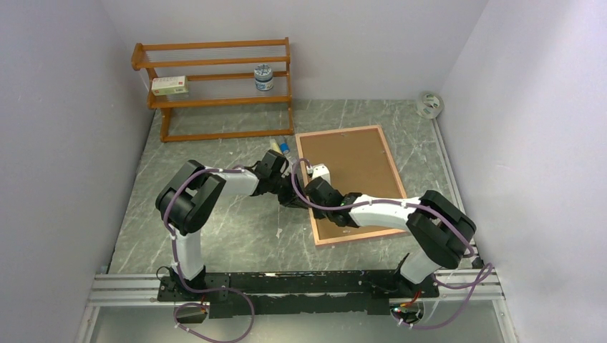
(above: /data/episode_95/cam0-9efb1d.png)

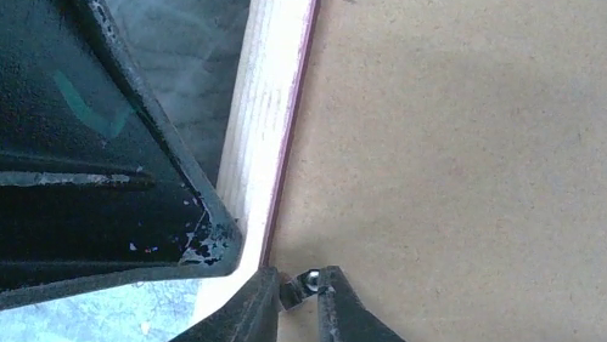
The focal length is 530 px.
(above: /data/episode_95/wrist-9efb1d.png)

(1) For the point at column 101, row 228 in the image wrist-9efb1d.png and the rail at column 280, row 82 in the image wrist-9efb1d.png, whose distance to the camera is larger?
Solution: My answer is the rail at column 280, row 82 in the image wrist-9efb1d.png.
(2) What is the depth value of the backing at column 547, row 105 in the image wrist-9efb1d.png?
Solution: It's about 14.6 cm away.
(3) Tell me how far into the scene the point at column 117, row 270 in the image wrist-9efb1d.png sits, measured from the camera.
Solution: 11.7 cm or so.
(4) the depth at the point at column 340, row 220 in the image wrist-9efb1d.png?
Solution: Roughly 15.2 cm from the viewpoint.
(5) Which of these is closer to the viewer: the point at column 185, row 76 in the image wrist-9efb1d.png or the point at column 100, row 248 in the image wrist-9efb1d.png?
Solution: The nearer one is the point at column 100, row 248 in the image wrist-9efb1d.png.
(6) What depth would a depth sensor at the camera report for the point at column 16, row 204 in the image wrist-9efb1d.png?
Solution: The camera is 9.7 cm from the point at column 16, row 204 in the image wrist-9efb1d.png.
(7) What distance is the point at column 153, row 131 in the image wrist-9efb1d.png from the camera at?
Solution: About 11.5 cm.
